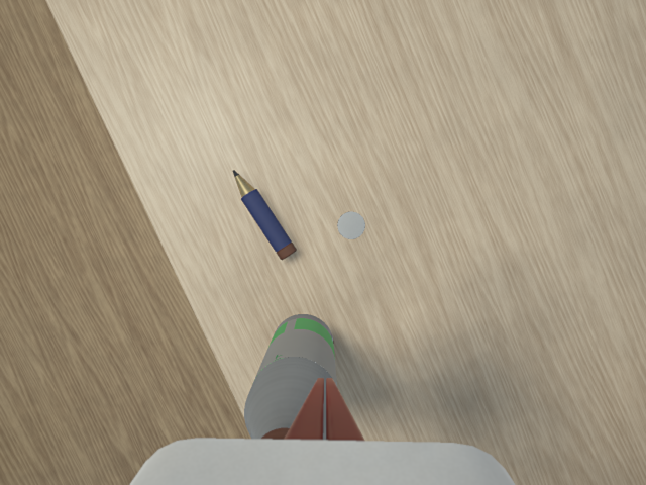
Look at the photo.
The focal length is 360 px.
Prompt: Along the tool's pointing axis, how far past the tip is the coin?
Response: 6.8 in

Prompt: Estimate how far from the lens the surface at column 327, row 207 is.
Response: 12.7 in

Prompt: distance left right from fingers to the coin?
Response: right: 0.9 in

